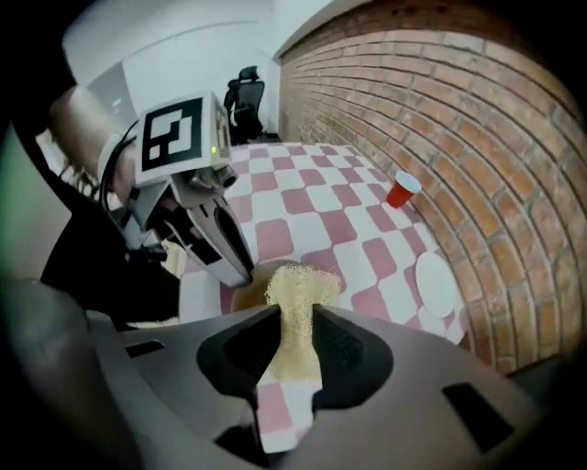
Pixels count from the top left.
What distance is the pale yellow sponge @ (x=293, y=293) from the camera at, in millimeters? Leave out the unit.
122
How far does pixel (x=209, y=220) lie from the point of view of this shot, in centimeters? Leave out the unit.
11.5
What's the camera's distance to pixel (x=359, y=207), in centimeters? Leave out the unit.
33.3
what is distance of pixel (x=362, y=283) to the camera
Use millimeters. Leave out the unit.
230
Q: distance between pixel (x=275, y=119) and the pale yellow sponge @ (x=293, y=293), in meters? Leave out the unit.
2.977
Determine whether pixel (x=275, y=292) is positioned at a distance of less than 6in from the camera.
Yes.
